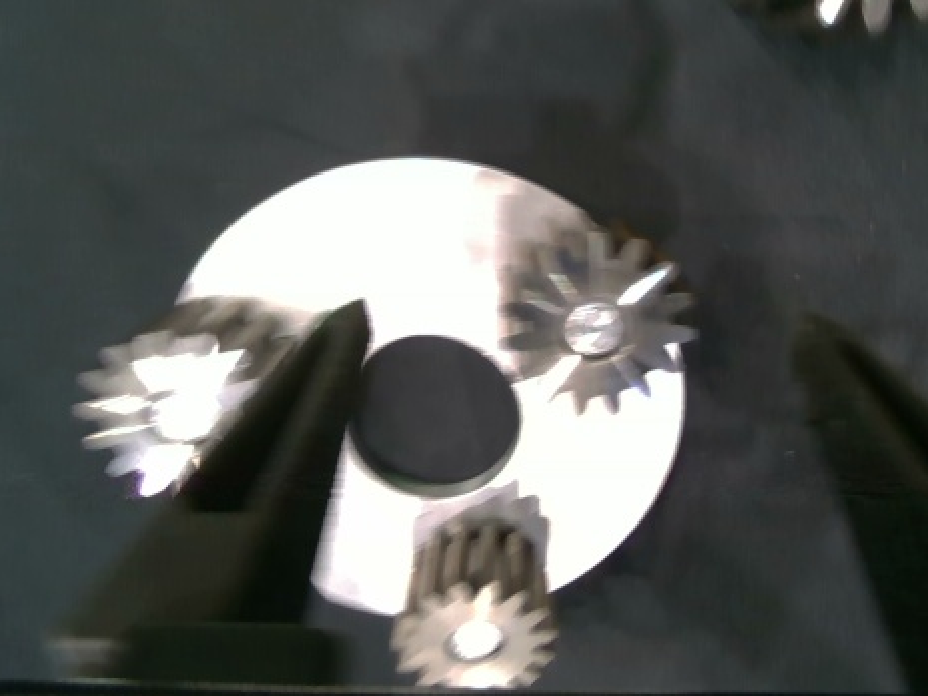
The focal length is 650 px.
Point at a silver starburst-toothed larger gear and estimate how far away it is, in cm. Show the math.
Location: (476, 634)
Edges: (409, 602), (548, 602)
Size in pixels = 548 - 409 = 139 px
Physical size ≈ 3.7 cm
Distance from the camera = focal length × physical size / size in pixels = 650 × 3.7 / 139 = 17.3 cm
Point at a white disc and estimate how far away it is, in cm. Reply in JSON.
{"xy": [403, 233], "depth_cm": 15.7}
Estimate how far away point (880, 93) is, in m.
0.16
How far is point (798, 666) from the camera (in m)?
0.23
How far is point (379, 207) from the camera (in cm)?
15.3
